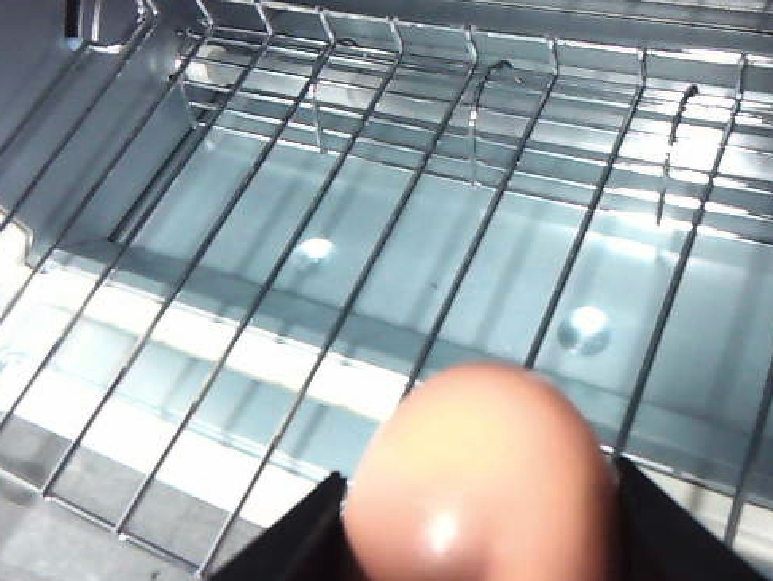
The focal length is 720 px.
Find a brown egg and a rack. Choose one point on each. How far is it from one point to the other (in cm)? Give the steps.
Brown egg: pixel (479, 516), depth ≈ 9.1 cm
Rack: pixel (740, 150), depth ≈ 25.0 cm
Gap across the image ≈ 12.3 cm
Depth gap = 25.0 - 9.1 = 15.9 cm
Distance = sqrt(gap across the image^2 + depth gap^2) = sqrt(12.3^2 + 15.9^2) = 20.1 cm
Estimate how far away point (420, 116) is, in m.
0.283
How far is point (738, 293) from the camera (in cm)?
22.6
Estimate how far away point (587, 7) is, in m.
0.307
